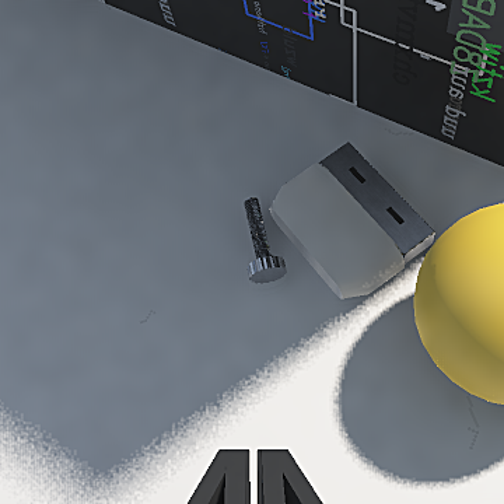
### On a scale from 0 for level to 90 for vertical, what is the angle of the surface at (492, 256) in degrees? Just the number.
23

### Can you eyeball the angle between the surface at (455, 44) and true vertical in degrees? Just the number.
0

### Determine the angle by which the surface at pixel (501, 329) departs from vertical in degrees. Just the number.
53

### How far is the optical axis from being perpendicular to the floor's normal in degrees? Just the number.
66

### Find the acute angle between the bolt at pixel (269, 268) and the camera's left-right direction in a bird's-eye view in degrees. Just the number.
78

